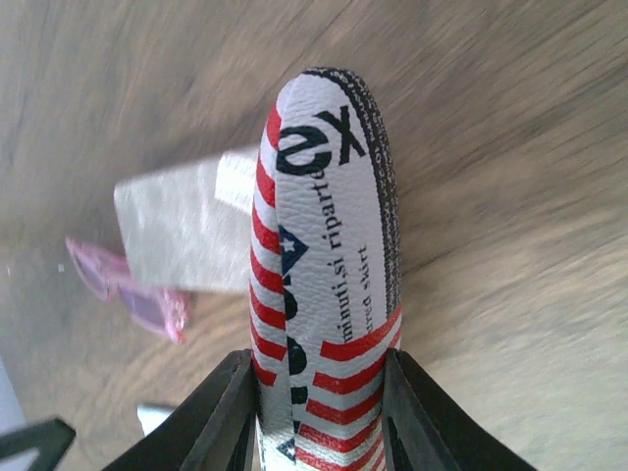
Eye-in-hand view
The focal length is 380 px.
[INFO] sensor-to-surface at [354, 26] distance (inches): 6.3
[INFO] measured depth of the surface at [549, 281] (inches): 5.4
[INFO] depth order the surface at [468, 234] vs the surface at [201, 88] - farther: surface at [201, 88]
